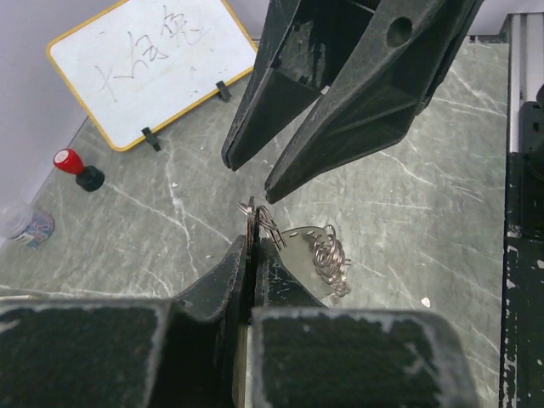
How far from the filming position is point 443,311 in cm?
35.7

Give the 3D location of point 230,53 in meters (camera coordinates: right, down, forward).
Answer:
(-0.069, -0.263, 0.570)

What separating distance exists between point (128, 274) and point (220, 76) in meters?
0.352

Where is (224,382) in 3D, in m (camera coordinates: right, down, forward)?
(-0.009, 0.036, 0.067)

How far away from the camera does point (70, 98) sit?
635mm

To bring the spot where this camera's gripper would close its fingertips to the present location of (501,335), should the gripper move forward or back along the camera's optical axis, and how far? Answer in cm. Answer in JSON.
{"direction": "forward", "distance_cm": 18.6}

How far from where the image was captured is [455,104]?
47.7 centimetres

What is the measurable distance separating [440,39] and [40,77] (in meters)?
0.668

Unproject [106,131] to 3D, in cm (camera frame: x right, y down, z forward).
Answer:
(-27.1, -12.3, 54.4)

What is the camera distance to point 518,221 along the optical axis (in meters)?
0.381

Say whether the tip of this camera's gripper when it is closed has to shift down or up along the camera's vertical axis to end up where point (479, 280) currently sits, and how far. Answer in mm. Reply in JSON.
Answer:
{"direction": "down", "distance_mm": 63}

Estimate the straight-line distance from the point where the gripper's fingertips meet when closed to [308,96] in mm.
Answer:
79

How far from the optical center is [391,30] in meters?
0.114

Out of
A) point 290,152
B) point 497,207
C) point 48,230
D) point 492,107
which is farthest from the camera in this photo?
point 48,230

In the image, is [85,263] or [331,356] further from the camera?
[85,263]

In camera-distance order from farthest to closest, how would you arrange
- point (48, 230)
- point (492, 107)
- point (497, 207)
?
point (48, 230)
point (492, 107)
point (497, 207)

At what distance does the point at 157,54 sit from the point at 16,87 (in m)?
0.236

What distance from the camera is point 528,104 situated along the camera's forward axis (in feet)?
1.454

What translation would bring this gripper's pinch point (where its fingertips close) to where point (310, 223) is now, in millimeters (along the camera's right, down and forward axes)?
(51, 4, 290)

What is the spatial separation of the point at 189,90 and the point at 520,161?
1.626 feet

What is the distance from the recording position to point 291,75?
0.149 m

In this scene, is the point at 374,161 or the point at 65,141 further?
the point at 65,141

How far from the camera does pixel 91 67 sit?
0.542 m

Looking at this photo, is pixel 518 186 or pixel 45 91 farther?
pixel 45 91

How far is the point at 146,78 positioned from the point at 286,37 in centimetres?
49.1

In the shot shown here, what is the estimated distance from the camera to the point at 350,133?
0.159m

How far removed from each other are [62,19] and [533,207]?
0.780m
